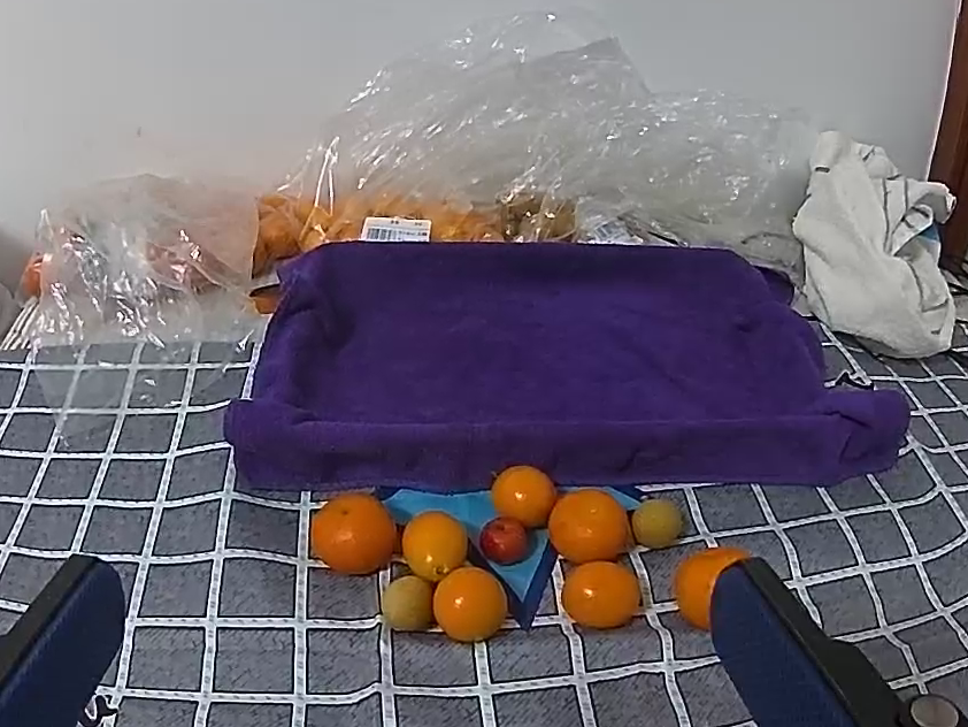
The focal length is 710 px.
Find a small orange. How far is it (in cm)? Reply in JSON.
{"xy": [350, 535], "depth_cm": 32.6}
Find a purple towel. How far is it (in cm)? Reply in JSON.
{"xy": [414, 364], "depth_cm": 46.1}
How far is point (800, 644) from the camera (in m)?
0.080
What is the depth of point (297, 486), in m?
0.378
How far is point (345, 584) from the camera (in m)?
0.329
